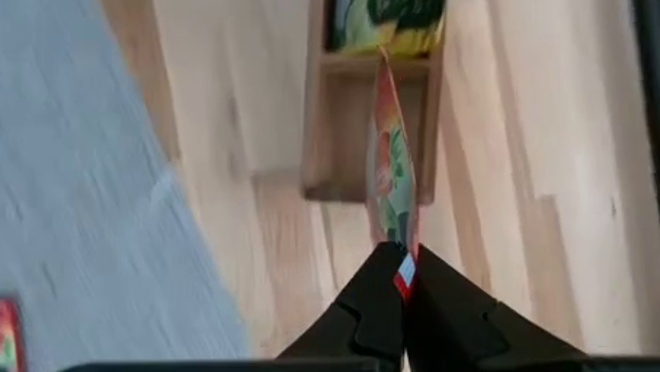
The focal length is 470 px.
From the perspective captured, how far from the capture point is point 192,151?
1.089 feet

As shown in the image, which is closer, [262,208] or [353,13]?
[353,13]

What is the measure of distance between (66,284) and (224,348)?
12.0cm

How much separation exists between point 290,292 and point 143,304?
0.10 m

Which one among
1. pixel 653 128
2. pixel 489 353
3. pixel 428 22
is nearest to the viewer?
pixel 489 353

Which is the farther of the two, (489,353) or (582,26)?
(582,26)

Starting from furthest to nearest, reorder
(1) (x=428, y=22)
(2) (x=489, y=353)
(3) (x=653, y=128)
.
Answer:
(3) (x=653, y=128) > (1) (x=428, y=22) > (2) (x=489, y=353)

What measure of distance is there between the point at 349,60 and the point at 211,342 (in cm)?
21.6

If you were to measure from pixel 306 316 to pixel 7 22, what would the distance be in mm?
290

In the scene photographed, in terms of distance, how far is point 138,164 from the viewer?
0.33m

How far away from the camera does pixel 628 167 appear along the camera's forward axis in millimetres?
313

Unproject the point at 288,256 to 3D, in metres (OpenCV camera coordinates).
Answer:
(-0.028, 0.049, 0.332)

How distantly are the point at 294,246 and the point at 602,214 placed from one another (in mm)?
216

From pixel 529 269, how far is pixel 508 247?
22mm

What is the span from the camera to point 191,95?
0.33 meters

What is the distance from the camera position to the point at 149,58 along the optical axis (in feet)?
1.08

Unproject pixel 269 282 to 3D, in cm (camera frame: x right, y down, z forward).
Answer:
(-4.2, 6.8, 33.3)

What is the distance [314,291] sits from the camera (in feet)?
1.09

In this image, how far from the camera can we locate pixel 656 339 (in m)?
0.32

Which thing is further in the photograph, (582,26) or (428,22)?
(582,26)

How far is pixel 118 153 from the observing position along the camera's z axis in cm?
33.4

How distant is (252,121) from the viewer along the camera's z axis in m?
0.33

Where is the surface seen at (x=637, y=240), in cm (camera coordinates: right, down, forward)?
(21.4, 3.8, 31.5)
